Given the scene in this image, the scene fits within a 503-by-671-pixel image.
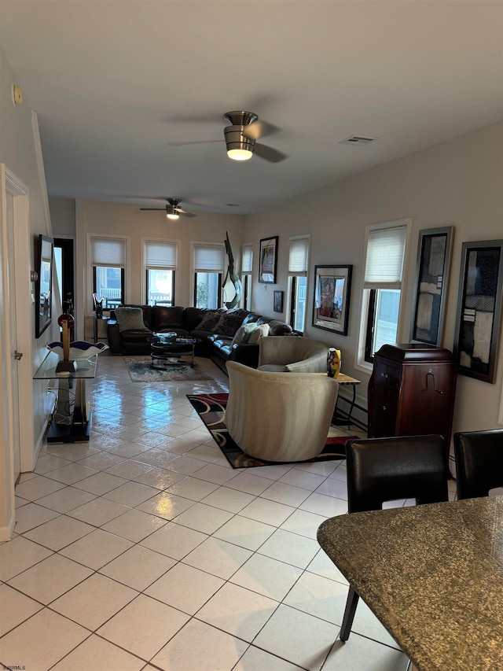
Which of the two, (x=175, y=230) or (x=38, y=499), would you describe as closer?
(x=38, y=499)

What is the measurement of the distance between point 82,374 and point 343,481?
2339mm

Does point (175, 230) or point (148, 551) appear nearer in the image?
point (148, 551)

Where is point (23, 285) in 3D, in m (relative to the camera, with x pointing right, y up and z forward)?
(-1.66, 0.36, 3.23)

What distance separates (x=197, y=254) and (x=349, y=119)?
247 inches

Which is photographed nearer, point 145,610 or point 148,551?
point 145,610

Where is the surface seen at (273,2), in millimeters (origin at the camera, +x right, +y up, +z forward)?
(99, 1464, 1952)

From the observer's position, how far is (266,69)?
2.59 m

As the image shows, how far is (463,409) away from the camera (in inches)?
139

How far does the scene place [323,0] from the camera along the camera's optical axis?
1.92 metres

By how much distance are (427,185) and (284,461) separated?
2.73 meters

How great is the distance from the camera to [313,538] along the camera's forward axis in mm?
2746

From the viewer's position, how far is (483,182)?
3.33 meters

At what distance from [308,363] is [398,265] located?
4.30 feet

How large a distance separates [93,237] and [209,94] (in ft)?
20.3

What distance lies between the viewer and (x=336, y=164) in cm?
468

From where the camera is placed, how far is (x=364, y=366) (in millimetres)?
4906

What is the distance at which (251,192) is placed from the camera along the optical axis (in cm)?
656

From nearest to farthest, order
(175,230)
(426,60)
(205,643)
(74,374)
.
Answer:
(205,643) → (426,60) → (74,374) → (175,230)

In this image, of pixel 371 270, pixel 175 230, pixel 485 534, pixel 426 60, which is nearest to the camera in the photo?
pixel 485 534

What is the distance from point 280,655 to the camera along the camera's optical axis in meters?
1.88

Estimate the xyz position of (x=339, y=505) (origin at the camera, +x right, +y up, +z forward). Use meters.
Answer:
(0.63, -1.21, 3.16)

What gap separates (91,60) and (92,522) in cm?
281
